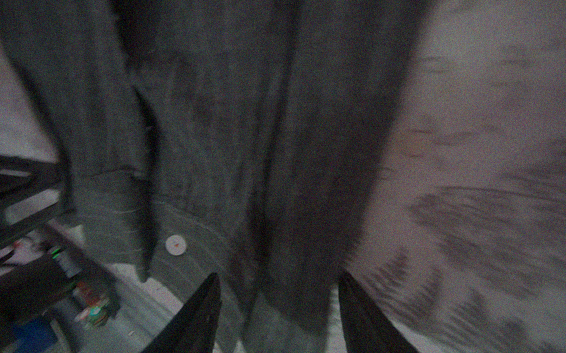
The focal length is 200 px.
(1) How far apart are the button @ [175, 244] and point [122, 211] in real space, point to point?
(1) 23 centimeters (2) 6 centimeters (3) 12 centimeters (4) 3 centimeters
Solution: 4
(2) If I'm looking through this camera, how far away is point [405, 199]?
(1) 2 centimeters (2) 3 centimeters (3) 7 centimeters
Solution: 3
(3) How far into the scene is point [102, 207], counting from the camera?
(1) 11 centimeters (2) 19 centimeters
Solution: 1
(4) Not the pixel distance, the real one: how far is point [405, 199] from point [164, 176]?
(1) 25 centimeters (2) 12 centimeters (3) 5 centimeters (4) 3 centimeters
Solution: 2
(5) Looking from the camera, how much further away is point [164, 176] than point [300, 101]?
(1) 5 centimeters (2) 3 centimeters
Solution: 1
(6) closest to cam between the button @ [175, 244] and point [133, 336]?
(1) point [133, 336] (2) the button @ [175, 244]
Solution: 2
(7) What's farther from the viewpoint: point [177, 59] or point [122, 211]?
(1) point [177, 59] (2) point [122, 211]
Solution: 2
